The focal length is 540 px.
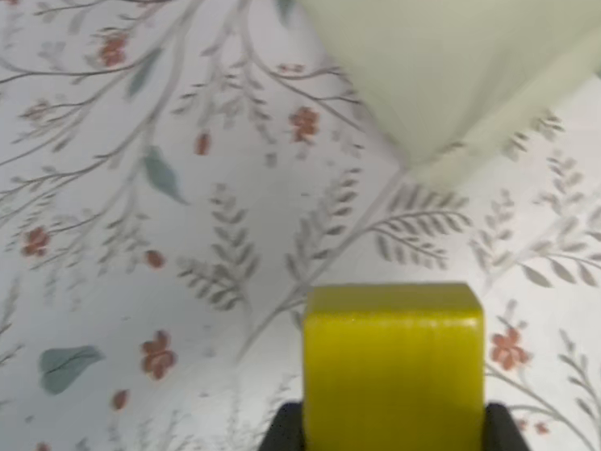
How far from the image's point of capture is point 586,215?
0.594ft

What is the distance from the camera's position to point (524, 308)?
0.622 feet

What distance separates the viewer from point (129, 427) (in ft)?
0.831

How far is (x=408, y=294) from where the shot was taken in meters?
0.088

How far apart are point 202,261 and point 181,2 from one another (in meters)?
0.112

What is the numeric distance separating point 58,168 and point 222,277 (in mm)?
99

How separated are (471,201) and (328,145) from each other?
0.062 m

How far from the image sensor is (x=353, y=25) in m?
0.175

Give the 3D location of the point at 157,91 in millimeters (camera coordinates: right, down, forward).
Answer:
(-63, -59, 256)

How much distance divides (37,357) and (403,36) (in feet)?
0.687

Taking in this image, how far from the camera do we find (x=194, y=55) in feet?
0.817

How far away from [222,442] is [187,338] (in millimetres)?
40

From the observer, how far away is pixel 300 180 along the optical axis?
0.226 metres

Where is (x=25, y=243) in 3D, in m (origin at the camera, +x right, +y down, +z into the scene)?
(-0.123, 0.004, 0.281)

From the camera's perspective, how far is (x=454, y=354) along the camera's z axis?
0.081m

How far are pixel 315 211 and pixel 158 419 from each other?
0.101 m

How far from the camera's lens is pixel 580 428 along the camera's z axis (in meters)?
0.182

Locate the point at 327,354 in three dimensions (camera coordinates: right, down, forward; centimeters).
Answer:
(0.5, 1.7, 8.5)
